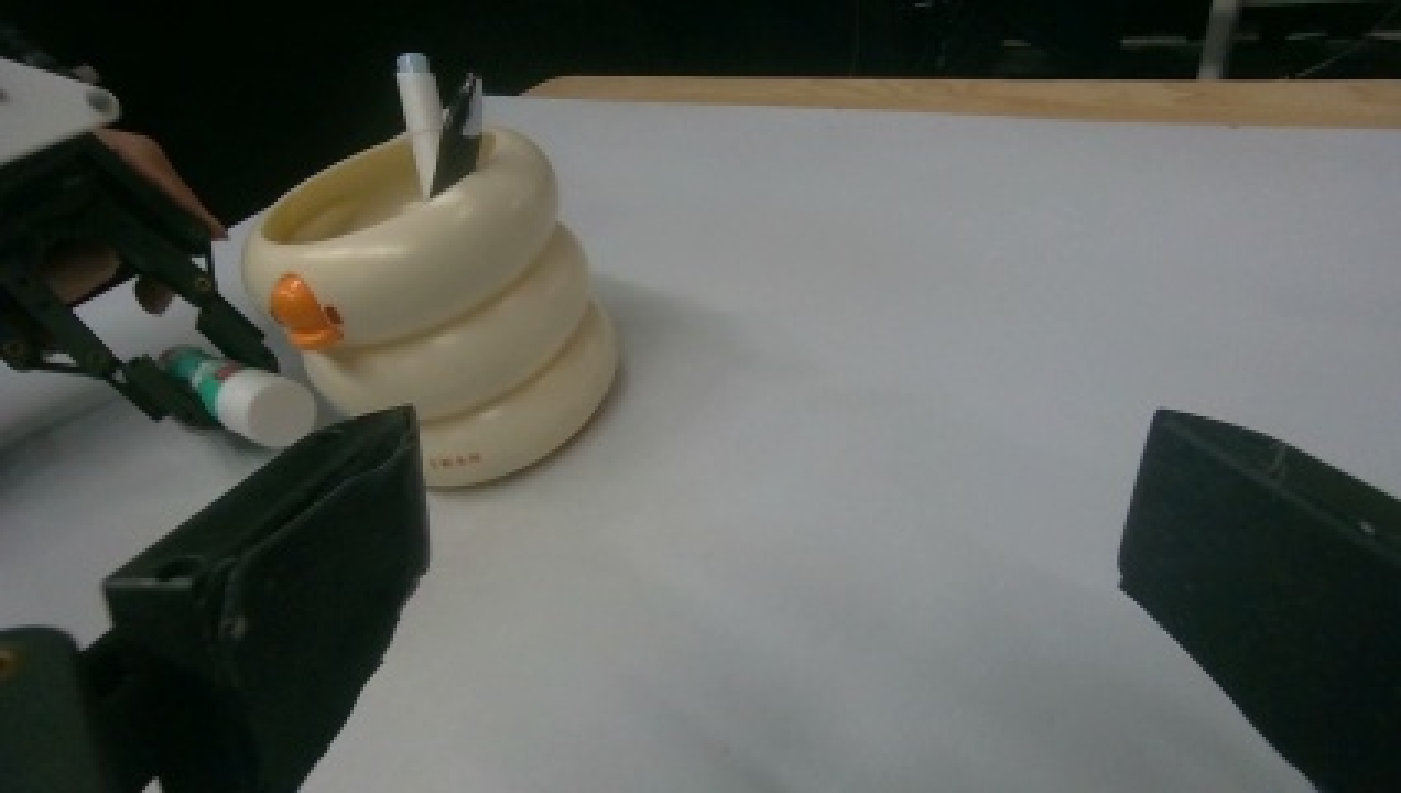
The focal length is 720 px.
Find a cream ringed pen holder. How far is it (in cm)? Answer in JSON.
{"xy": [424, 295], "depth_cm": 20.1}
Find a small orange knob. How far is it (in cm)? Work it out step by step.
Location: (308, 322)
Edge pixels: (274, 288), (328, 341)
Size in pixels = √((328 − 274)² + (341 − 288)²) = 76 px
Real size ≈ 2.0 cm
Distance = focal length × real size / size in pixels = 720 × 2.0 / 76 = 18.9 cm
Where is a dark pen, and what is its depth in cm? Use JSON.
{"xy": [460, 143], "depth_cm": 20.5}
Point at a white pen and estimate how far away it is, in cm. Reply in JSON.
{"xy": [421, 100], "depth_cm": 24.2}
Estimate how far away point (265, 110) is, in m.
0.63
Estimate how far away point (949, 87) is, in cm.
47.4
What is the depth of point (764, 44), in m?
1.58
